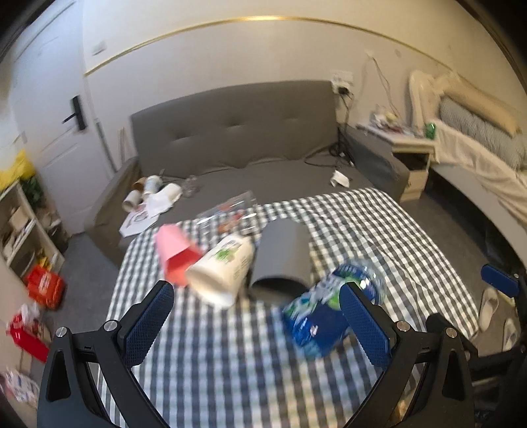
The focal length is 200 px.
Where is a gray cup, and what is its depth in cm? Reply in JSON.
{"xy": [275, 263], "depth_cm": 21.6}
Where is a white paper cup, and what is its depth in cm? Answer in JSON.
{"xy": [216, 278], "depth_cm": 21.8}
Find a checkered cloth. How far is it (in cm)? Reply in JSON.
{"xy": [214, 367], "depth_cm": 18.7}
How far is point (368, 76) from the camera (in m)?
0.907
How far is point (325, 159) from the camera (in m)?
1.025
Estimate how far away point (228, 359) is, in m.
0.196
